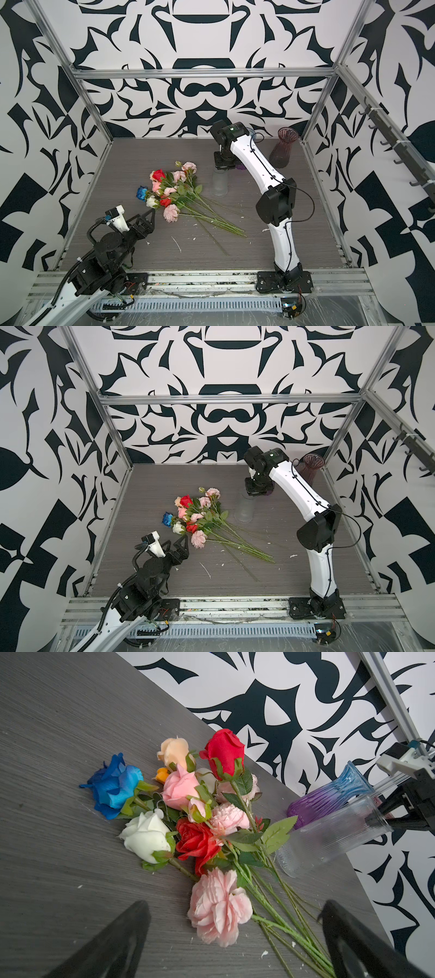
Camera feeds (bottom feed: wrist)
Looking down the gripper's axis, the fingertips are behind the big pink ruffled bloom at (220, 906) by 7.3 centimetres.
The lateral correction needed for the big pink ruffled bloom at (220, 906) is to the left.
